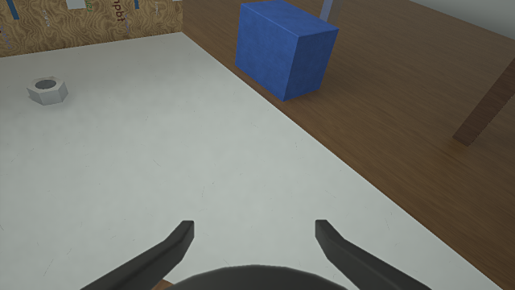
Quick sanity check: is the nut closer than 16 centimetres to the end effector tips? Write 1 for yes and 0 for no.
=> 0
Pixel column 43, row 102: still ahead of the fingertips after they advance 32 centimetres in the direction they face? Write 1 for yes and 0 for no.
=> 0
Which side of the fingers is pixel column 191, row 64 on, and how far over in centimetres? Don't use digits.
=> twelve centimetres to the left
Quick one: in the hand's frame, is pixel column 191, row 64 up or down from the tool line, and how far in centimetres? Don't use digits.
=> seventeen centimetres up
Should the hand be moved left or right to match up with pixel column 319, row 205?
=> right
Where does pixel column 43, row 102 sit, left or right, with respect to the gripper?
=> left
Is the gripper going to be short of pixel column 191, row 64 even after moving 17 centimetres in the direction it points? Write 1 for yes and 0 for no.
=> 1
